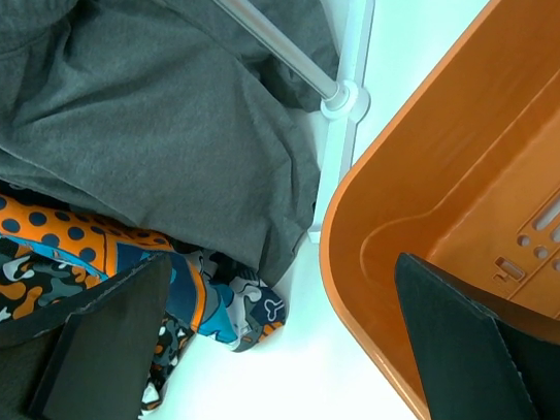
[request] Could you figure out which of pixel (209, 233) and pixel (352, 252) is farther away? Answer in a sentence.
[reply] That's pixel (209, 233).
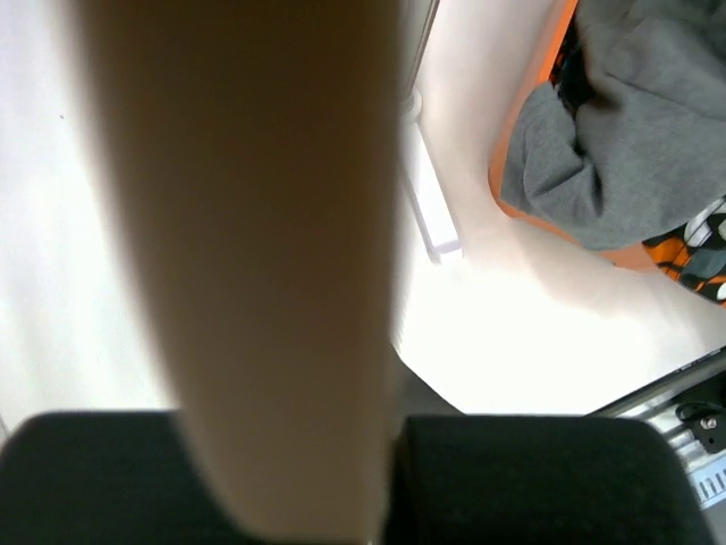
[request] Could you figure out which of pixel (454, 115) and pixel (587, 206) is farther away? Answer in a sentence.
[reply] That's pixel (454, 115).
